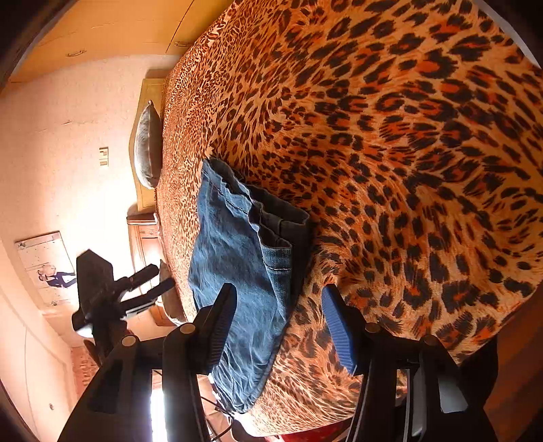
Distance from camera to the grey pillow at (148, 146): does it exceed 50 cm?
Yes.
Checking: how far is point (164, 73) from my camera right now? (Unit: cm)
I'd estimate 105.4 cm.
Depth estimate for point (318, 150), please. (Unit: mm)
Maybe 174 mm.
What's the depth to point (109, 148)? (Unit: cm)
121.6 cm.
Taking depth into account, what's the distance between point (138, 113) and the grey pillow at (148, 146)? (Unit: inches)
approx 28.0 in
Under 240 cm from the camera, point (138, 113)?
Yes.
